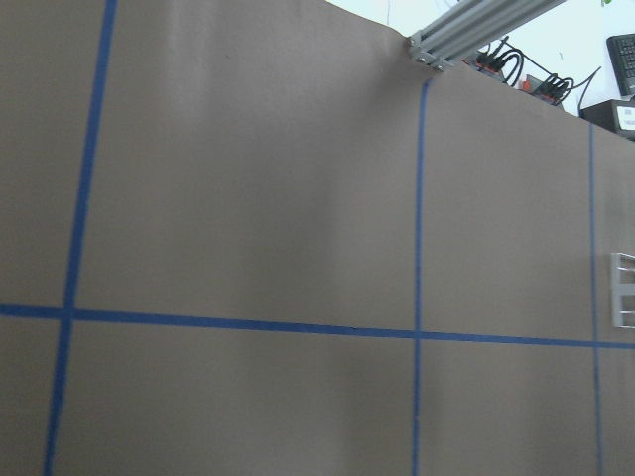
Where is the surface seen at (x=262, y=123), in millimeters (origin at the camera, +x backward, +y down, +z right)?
(-517, -132, -62)

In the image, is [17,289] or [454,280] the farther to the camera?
[454,280]

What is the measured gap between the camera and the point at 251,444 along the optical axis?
474mm

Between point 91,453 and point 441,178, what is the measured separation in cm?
51.9

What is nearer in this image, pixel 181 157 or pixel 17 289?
pixel 17 289

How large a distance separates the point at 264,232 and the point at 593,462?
66.8cm

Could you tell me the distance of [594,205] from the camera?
32.44 inches

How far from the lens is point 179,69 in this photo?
476 mm

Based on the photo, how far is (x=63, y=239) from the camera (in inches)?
16.15

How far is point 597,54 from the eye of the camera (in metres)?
1.076

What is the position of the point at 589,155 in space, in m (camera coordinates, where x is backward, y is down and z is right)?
(-0.834, -0.155, 0.492)

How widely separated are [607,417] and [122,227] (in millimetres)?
815

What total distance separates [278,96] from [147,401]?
35.0cm

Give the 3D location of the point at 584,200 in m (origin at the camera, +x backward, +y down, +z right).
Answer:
(-0.810, -0.070, 0.469)

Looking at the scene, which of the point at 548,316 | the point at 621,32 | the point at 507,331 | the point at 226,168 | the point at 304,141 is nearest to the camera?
the point at 226,168

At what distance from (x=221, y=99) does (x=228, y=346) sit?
0.262m

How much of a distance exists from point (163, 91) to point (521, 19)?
41.5 centimetres

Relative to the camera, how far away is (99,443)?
0.408 meters

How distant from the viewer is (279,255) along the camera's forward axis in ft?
1.678

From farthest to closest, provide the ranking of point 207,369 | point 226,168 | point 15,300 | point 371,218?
point 371,218 → point 226,168 → point 207,369 → point 15,300

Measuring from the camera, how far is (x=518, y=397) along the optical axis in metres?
0.676

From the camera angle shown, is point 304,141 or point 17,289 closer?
point 17,289

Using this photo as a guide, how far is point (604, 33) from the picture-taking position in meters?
1.100
